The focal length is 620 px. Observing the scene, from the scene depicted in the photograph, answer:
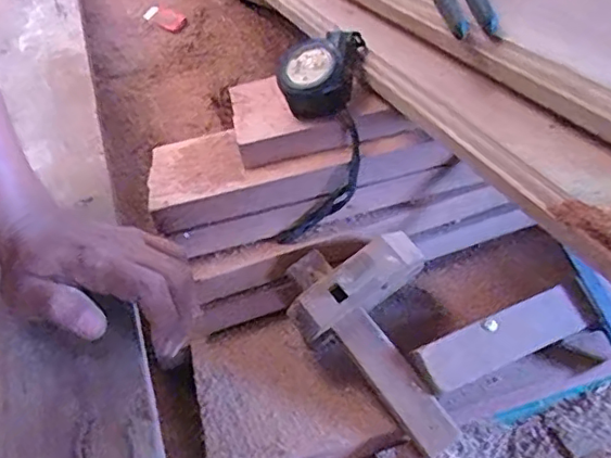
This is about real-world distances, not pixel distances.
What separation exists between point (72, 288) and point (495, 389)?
29.9cm

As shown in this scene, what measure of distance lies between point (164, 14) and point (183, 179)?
62.7 cm

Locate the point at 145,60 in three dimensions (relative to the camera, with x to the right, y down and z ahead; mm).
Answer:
(-249, -263, 948)

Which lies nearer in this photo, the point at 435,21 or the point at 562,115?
the point at 562,115

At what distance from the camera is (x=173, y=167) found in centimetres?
52.6

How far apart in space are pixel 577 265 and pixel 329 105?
215 millimetres

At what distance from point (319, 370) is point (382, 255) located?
10.5 centimetres

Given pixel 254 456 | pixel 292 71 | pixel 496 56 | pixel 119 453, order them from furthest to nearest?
pixel 292 71 > pixel 254 456 > pixel 496 56 > pixel 119 453

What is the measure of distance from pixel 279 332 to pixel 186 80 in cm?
55.7

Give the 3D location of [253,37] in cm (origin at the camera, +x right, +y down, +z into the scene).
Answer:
(-8.4, -30.9, 98.5)

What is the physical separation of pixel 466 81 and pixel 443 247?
17.3 cm

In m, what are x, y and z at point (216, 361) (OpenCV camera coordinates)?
(-0.071, 0.105, 0.494)

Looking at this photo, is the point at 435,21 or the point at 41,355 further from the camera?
the point at 435,21

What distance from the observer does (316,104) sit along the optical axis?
0.485 metres

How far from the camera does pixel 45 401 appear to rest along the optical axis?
36.7cm

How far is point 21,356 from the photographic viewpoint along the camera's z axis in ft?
1.272

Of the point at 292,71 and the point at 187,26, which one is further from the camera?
the point at 187,26

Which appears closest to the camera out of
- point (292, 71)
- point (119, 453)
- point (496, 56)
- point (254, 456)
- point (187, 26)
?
point (119, 453)

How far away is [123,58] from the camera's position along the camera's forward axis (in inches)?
37.46

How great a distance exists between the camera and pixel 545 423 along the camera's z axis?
518mm

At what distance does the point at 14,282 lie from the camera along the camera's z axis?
15.03 inches

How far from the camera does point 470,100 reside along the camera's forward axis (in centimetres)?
39.8

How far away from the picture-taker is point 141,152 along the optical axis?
0.810 metres
